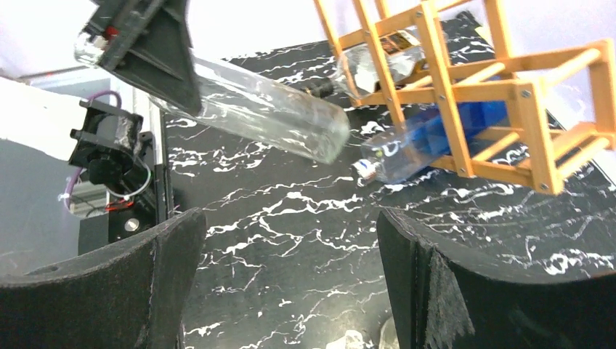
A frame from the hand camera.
[request] How much does the wrist need to advance for the fingertips to be even with the labelled bottle located at <399, 153>?
Options: 39.8 cm | 7.3 cm | 12.9 cm | 22.6 cm
[reply] 22.6 cm
[request] Looking at the image, does the labelled bottle located at <399, 153> sit to the right of the end effector?
Options: Yes | No
[reply] Yes
